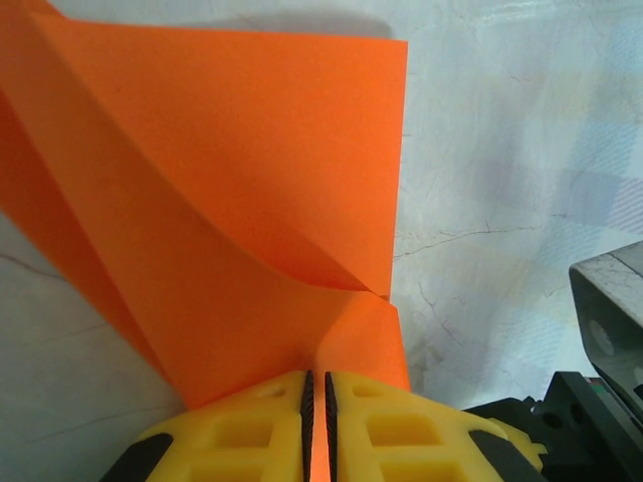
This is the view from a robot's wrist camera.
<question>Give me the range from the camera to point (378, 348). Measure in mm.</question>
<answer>111 mm</answer>
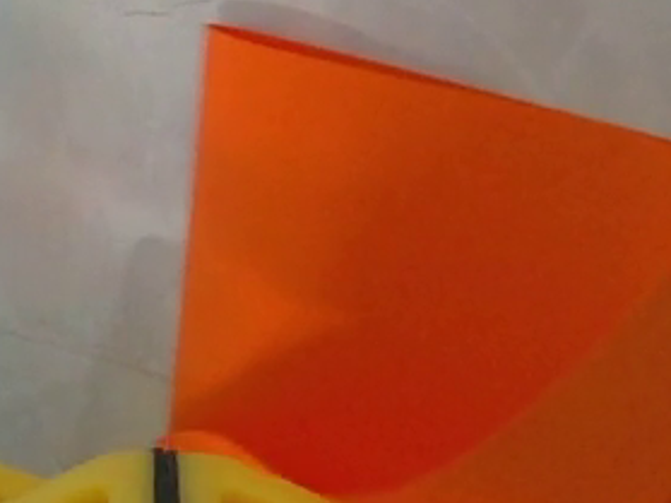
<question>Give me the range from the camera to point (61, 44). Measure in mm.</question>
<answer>136 mm</answer>
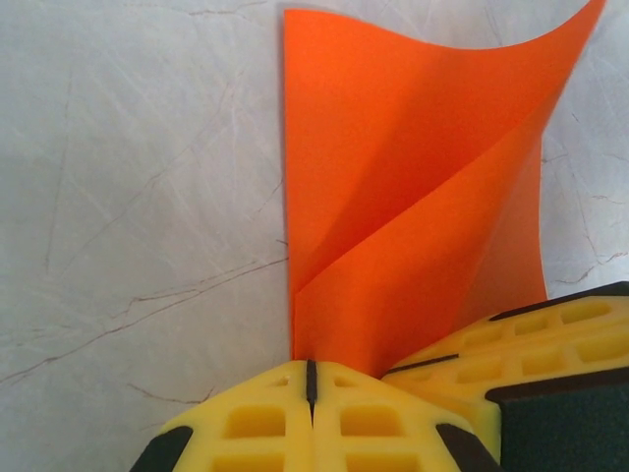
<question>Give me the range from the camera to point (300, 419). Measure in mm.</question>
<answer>65 mm</answer>
